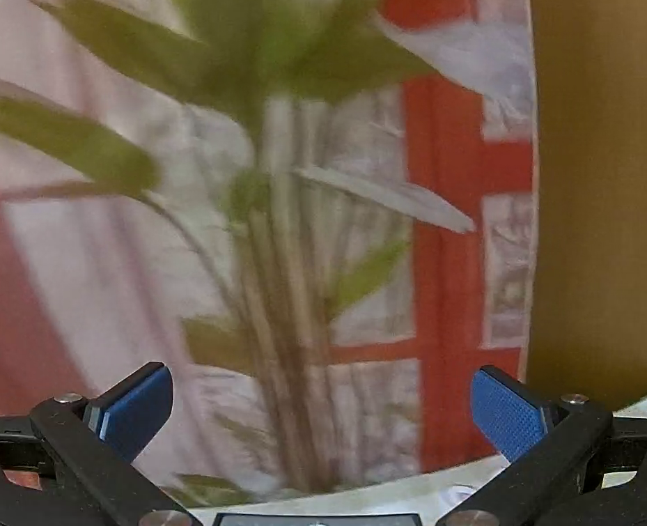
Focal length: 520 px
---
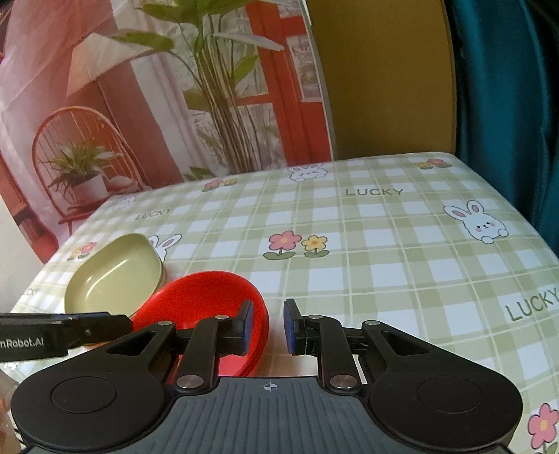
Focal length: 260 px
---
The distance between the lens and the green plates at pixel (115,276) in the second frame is 0.303 metres.
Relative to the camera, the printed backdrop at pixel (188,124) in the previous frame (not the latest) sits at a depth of 0.336 metres.
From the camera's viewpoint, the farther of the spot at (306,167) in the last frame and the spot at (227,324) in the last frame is the spot at (306,167) in the last frame.
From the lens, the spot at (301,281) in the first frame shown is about 0.412 metres away.
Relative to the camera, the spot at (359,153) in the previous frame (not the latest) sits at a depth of 0.367 metres.
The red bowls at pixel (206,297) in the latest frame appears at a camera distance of 0.201 metres.
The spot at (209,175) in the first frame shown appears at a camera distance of 0.357 metres.
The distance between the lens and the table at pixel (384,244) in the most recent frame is 0.281 metres.
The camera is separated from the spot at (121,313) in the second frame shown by 0.257 metres.
